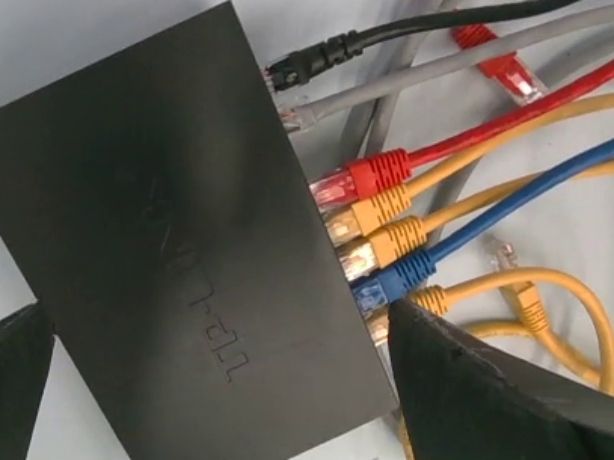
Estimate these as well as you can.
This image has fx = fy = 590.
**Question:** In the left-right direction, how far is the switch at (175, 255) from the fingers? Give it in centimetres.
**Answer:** left 1.4

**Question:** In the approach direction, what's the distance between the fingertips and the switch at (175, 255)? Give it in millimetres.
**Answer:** 38

